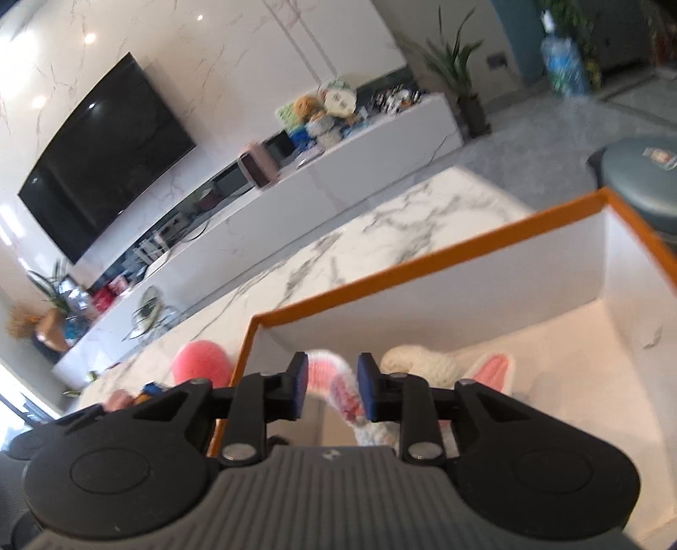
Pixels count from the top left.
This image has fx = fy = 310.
| point (289, 205) camera range | 1.53 m |
| sensor-to-point (87, 133) distance | 1.21 m |
| lens-to-point (377, 179) distance | 1.52 m |
| point (87, 133) distance from point (377, 179) | 1.65 m |
| point (229, 268) to point (406, 240) straight line | 1.40 m |
| 3D dist point (438, 175) to point (405, 398) | 0.52 m |
| range to point (405, 398) | 0.08 m |
